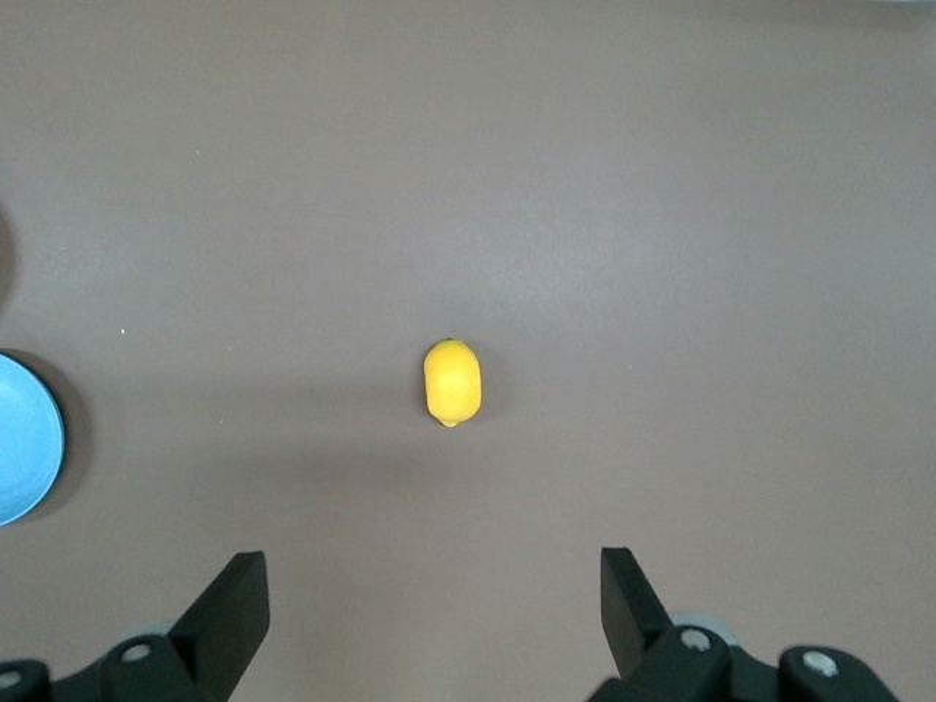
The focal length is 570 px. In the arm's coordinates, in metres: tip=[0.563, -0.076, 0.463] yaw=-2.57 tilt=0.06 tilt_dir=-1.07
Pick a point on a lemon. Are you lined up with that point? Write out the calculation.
Lemon: pixel (454, 369)
Going straight down, the gripper lands at: (455, 389)
Offset right in the picture ~ -0.001 m
Offset up in the picture ~ 0.021 m
Picture right, in the arm's axes = (cos(yaw), sin(yaw)) = (cos(-2.57), sin(-2.57)) = (-0.841, -0.541)
Picture up, in the arm's axes = (-sin(yaw), cos(yaw)) = (0.541, -0.841)
Move = offset right * picture right + offset up * picture up = -0.001 * (-0.841, -0.541) + 0.021 * (0.541, -0.841) = (0.012, -0.017) m
New position = tip + move = (0.563, -0.076) + (0.012, -0.017) = (0.575, -0.093) m
Length of the move = sqrt(0.012**2 + (-0.017)**2) = 0.021 m
Lined up (within 0.02 m)? 0.021 >= 0.02, so no
